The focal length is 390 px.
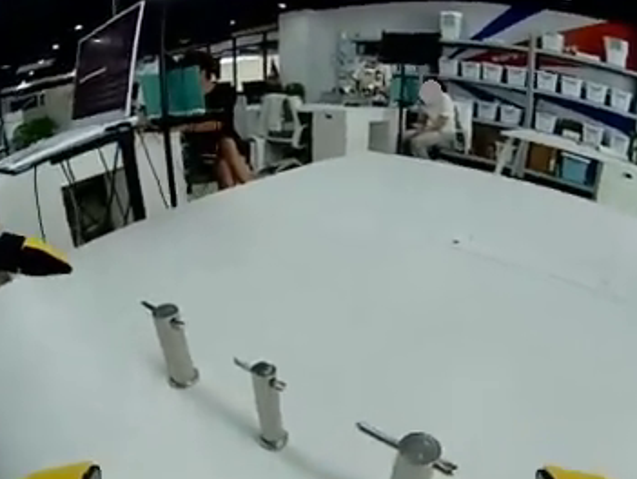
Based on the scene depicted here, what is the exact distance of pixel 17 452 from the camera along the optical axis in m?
0.181

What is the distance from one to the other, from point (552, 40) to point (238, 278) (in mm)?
5471

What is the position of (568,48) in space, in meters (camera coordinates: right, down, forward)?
(3.322, -2.728, 3.869)

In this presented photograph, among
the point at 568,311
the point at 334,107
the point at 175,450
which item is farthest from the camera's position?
the point at 334,107

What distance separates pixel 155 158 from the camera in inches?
80.50

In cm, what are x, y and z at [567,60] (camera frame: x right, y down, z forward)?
(327.3, -253.1, 392.0)

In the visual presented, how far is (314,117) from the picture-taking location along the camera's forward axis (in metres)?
3.649

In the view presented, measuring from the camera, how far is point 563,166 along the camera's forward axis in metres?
4.186

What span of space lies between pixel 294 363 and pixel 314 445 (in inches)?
3.23

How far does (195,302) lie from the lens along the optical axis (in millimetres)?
375

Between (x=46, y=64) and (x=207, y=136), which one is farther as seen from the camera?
(x=46, y=64)

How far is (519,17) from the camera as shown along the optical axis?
418.0 centimetres

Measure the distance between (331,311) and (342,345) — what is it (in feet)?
0.180

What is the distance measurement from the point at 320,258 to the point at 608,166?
8.874 ft

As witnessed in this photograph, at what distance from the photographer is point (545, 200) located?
778 mm

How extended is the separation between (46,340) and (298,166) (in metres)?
3.691

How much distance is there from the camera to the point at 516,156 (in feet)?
14.932

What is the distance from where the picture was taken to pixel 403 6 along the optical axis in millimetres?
5034

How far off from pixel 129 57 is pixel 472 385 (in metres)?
0.738

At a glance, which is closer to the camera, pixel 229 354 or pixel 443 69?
pixel 229 354

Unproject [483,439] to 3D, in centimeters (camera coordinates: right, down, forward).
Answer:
(11.2, 12.8, 21.2)

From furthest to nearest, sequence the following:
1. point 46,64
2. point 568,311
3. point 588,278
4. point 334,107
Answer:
point 46,64, point 334,107, point 588,278, point 568,311

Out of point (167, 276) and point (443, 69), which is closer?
point (167, 276)
